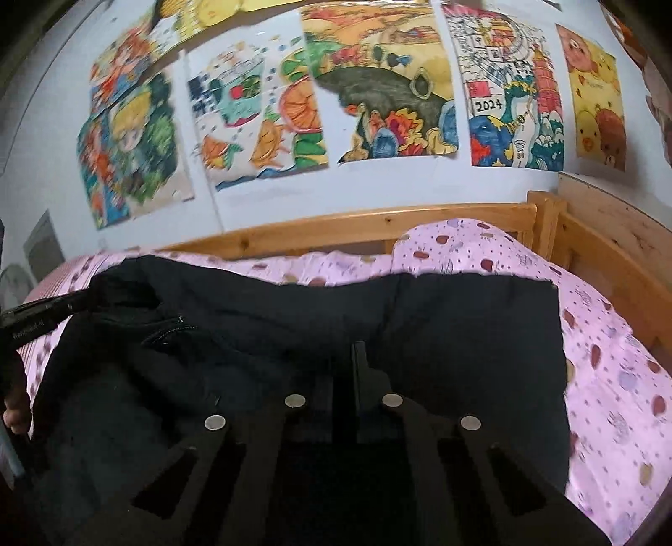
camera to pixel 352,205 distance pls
490 mm.

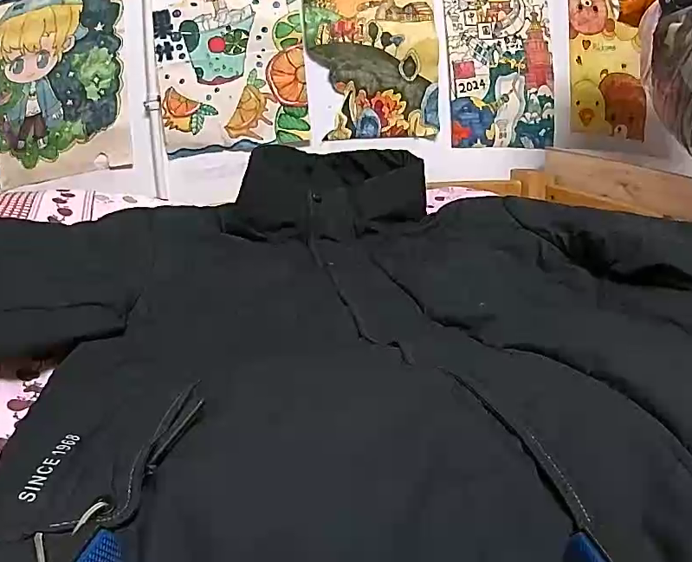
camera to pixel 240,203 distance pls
617 mm.

